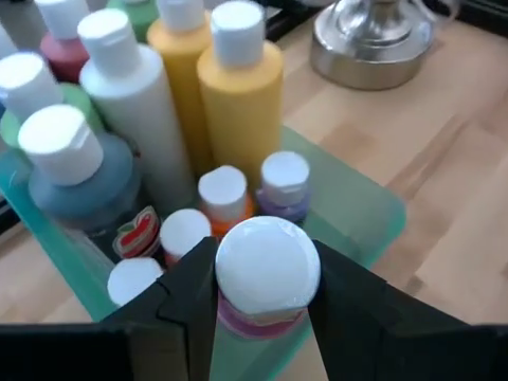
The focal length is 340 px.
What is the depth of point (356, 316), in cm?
6.9
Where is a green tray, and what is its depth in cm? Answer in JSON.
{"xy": [357, 216], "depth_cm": 28.5}
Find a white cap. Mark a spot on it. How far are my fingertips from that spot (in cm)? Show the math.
Where the fingertips would meet: at (261, 253), depth ≈ 11.0 cm
White cap: at (58, 142), depth ≈ 13.4 cm
Ahead = object depth − fingertip depth = 13.4 − 11.0 = 2.4 cm
Right of the fingertips ≈ -7.7 cm
Down from the fingertips ≈ -3.9 cm
Straight-line distance = √(ahead² + right² + down²) = √(2.4² + (-7.7)² + (-3.9)²) = 9.0 cm
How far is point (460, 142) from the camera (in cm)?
31.9
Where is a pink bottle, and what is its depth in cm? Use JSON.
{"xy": [58, 51], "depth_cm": 21.1}
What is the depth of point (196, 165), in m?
0.289
